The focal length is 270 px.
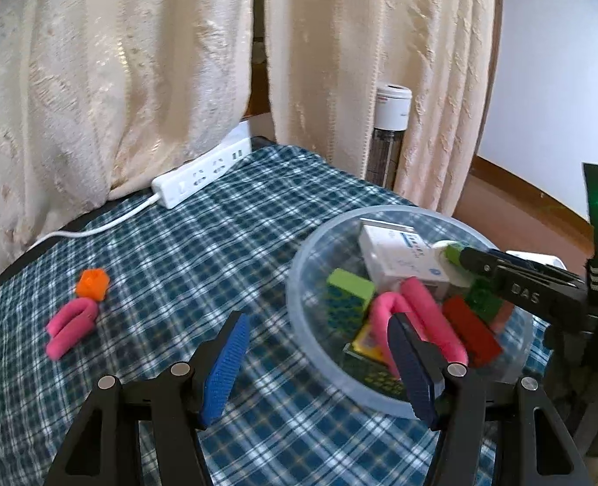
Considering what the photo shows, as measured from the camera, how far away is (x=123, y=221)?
1.113ft

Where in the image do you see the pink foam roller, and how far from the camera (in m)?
(421, 316), 0.159 m

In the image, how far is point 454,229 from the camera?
271 millimetres

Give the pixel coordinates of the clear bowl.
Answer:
(299, 299)

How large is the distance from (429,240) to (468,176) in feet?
7.170

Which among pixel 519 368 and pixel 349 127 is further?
pixel 349 127

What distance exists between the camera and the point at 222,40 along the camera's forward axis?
0.260 m

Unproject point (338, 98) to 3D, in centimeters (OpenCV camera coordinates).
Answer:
(7.3, -28.2, 46.8)

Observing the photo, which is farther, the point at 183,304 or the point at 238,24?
the point at 238,24

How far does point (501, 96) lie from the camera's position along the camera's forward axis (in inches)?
59.57

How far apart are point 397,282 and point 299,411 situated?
0.387 ft

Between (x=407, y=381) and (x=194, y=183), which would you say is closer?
(x=407, y=381)

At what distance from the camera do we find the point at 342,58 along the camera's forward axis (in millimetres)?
409

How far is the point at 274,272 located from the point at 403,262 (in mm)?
123

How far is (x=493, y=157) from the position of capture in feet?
6.096

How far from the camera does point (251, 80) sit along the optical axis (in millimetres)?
471

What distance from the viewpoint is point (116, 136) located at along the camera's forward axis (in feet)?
1.015

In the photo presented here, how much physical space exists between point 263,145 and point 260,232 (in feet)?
0.873

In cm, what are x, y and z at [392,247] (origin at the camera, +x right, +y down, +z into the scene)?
(8.3, 0.4, 23.0)
